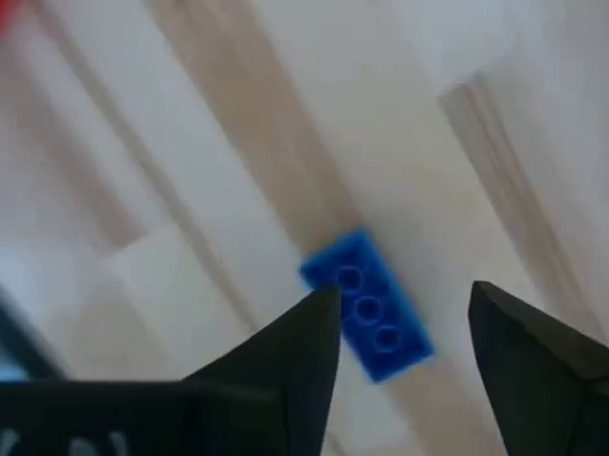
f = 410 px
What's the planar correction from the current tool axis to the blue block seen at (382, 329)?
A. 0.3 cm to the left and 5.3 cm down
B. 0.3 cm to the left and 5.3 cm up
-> A
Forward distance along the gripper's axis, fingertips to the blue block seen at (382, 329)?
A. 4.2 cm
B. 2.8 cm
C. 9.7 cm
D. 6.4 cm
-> D
